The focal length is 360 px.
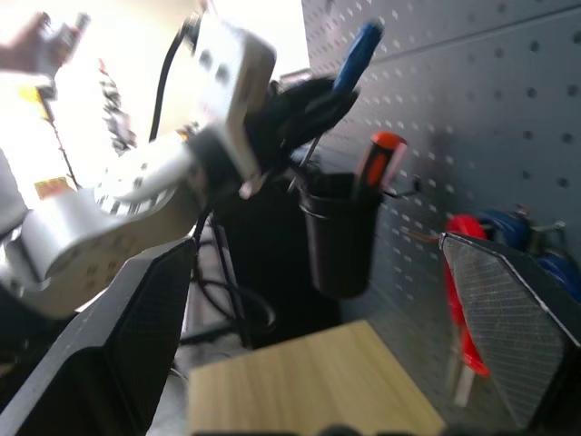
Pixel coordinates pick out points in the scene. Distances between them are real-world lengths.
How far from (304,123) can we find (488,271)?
0.662ft

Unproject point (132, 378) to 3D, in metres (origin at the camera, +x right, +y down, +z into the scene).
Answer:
(-0.028, 0.030, 0.066)

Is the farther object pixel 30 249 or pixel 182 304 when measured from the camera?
pixel 30 249

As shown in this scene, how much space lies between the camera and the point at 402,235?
1.303 ft

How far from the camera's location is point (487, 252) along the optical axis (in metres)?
0.083

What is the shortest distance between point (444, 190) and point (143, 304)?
28.9 centimetres

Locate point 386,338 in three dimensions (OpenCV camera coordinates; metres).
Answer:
(0.148, 0.177, 0.523)

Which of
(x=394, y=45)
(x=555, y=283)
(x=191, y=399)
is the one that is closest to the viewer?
(x=555, y=283)

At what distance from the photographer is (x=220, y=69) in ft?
0.715

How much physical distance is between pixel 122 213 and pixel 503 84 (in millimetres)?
247

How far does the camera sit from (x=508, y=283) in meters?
0.074

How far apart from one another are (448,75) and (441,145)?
0.055m

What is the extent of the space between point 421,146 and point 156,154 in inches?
9.00

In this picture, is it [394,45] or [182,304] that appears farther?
[394,45]

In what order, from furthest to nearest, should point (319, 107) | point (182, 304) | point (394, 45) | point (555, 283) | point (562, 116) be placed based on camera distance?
point (394, 45)
point (319, 107)
point (562, 116)
point (182, 304)
point (555, 283)

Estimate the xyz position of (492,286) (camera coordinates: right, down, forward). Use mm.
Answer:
(47, 16, 81)

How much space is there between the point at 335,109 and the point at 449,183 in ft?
0.376

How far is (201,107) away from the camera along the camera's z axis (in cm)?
23.6

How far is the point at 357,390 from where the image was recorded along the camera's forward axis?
0.463m

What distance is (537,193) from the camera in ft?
0.700

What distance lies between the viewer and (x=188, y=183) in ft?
0.746

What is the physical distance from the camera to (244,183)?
257 mm

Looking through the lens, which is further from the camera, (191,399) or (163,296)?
(191,399)
